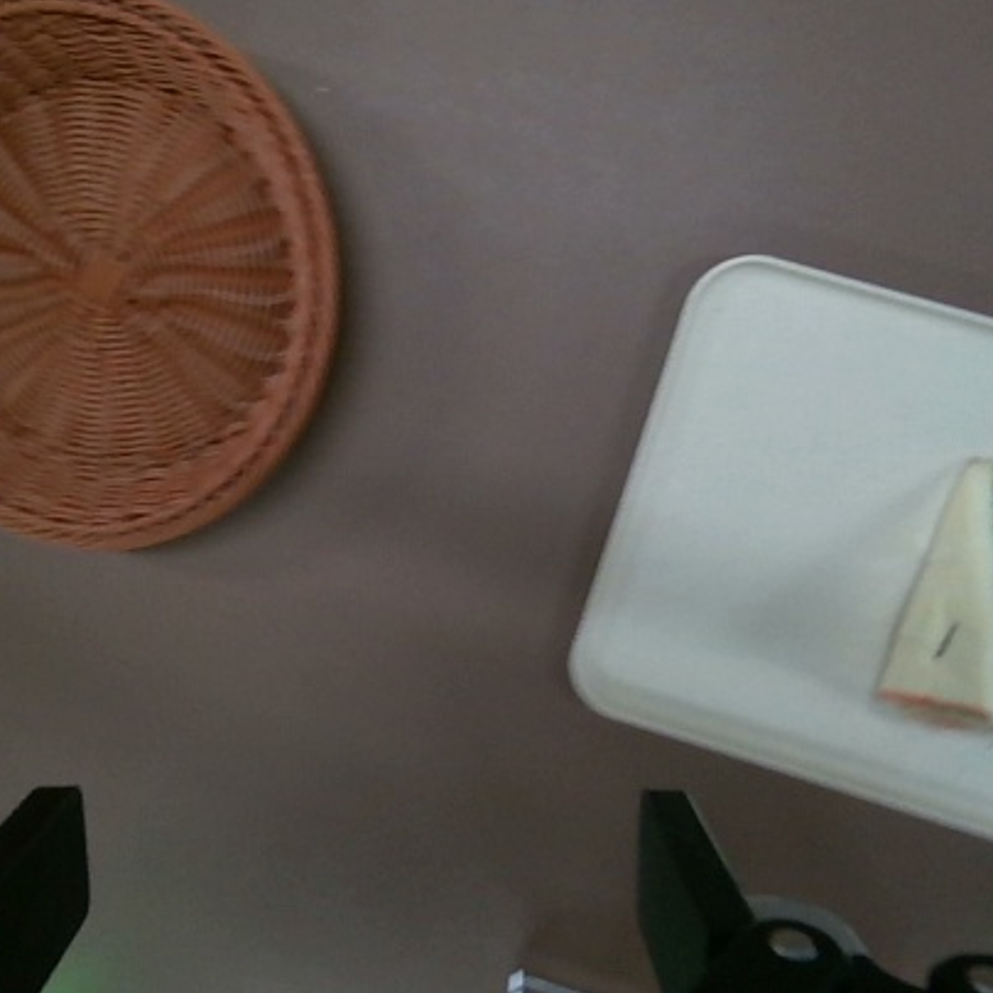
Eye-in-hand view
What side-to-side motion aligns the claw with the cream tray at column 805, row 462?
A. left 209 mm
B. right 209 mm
B.

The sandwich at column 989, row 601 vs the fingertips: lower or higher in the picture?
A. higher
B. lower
A.

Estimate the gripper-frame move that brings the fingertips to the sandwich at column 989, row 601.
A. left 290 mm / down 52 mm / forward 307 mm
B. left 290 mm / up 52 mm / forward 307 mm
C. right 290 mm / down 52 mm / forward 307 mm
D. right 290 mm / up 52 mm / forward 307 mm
C.

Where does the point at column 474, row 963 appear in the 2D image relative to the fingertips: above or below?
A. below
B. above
A.

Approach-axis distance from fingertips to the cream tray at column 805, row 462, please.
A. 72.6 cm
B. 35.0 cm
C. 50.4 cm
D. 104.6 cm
B.

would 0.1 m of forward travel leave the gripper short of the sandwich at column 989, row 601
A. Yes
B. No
A.

